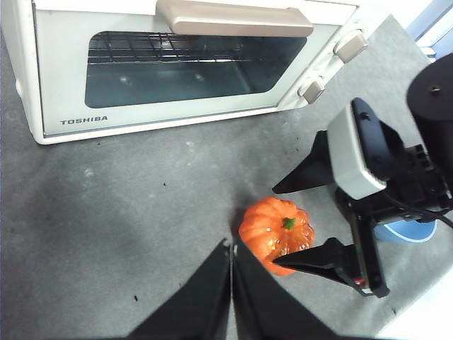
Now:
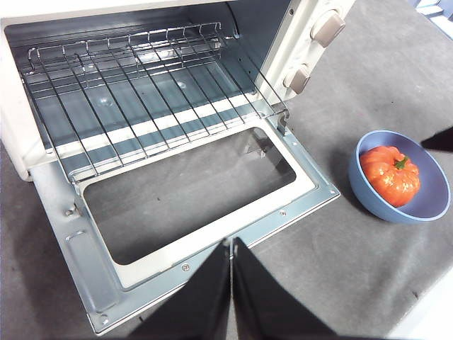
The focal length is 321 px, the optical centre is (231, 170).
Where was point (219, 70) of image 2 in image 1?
[236, 70]
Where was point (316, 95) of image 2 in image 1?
[321, 109]
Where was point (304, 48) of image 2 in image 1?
[324, 61]
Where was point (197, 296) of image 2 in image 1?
on the gripper
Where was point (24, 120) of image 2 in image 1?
[56, 81]
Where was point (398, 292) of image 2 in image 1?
[378, 307]
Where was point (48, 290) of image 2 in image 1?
[46, 257]
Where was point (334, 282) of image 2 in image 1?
[322, 289]
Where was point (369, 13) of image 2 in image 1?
[377, 42]
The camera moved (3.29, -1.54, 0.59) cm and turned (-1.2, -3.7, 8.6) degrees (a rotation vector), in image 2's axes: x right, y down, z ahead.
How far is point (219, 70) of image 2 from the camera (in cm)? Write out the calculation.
Match in image 1: (236, 70)
Lens distortion: small
With the camera's turn undone = (236, 70) rotated by (1.2, 3.7, -8.6) degrees = (241, 61)
Parallax in x = 241 − 219 = 22 px
Pixels from centre = 241 − 231 = 10 px
Depth = (focal length × move right − pixels from centre × move ahead) / parallax = (321 × 3.29 − 10 × 0.59) / 22 = (1056.09 − 5.9) / 22 = 1050.19 / 22 = 47.7 cm
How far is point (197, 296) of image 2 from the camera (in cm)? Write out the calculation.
Match in image 1: it moves with the camera, so can't triangulate
Depth ≈ 8.1 cm
